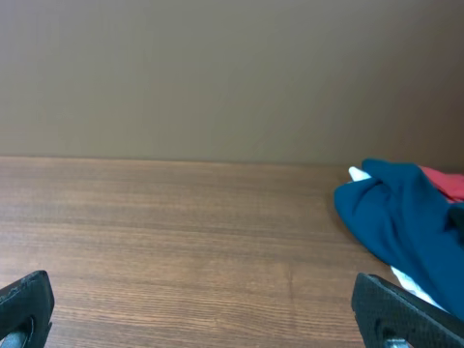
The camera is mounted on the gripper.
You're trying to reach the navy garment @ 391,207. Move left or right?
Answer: Should be right.
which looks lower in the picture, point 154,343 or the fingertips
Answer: In the picture, point 154,343 appears lower than the fingertips.
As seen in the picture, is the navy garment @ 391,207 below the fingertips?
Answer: No.
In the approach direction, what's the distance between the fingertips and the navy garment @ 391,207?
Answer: Looks like 276 millimeters.
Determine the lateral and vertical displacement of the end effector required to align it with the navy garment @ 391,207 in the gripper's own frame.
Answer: The gripper should go 232 millimeters to the right and 135 millimeters down.
